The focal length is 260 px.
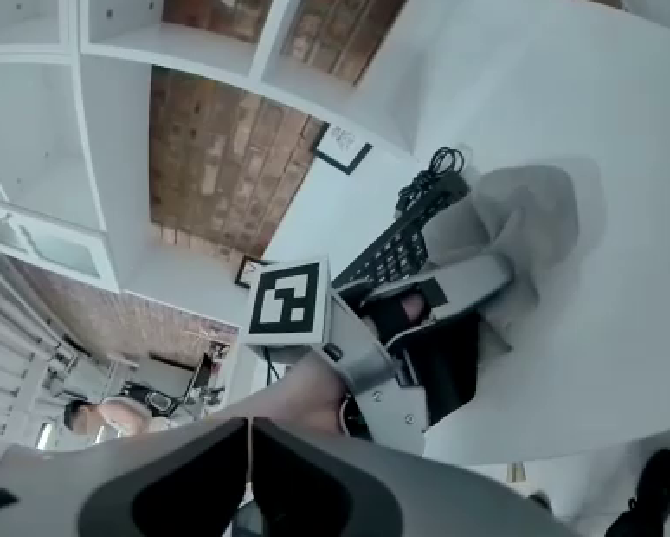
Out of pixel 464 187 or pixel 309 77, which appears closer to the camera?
pixel 464 187

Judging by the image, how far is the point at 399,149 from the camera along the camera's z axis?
1.223 ft

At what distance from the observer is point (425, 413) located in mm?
147

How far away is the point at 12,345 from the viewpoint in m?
1.264

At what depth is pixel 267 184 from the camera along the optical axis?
2.491ft

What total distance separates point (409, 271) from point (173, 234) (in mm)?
933

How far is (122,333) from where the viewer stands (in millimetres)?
1795

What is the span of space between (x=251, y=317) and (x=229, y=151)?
648 millimetres

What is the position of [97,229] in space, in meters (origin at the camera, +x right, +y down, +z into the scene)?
(-0.549, -0.111, 0.457)

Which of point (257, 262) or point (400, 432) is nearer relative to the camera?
point (400, 432)

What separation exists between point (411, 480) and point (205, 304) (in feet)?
2.852

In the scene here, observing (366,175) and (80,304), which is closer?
(366,175)

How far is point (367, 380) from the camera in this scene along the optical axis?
0.487 ft

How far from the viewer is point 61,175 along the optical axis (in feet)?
1.504

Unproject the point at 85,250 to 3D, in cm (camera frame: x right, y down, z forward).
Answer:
(-65.9, -6.9, 50.3)

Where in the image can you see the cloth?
(509,231)

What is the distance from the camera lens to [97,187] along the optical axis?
37.4 centimetres

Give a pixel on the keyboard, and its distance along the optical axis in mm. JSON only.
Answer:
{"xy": [407, 241], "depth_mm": 319}

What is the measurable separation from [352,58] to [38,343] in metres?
3.246
